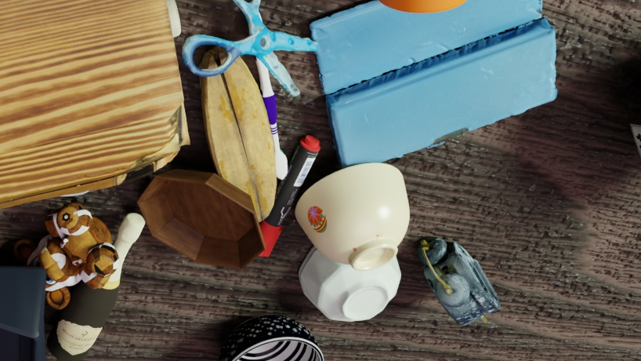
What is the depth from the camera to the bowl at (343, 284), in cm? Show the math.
Edge pixels: (299, 280), (400, 280)
True span across the view: about 11.4 cm
Span in the image = 400 - 299 = 101 px
Focal length: about 720 px
Depth = focal length * true span / span in the image = 720 * 11.4 / 101 = 81.3 cm
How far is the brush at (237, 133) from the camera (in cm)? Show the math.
Edge pixels: (220, 47), (259, 220)
True span across the view: about 16.4 cm
Span in the image = sqrt((259 - 220)^2 + (220 - 47)^2) = 177 px
Depth = focal length * true span / span in the image = 720 * 16.4 / 177 = 66.7 cm
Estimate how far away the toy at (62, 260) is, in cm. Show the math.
Edge pixels: (28, 265), (99, 219)
True span across the view: about 8.0 cm
Span in the image = sqrt((99 - 28)^2 + (265 - 219)^2) = 85 px
Depth = focal length * true span / span in the image = 720 * 8.0 / 85 = 67.8 cm
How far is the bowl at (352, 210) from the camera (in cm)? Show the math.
Edge pixels: (295, 216), (409, 216)
True span across the view: about 11.5 cm
Span in the image = 409 - 295 = 114 px
Depth = focal length * true span / span in the image = 720 * 11.5 / 114 = 72.6 cm
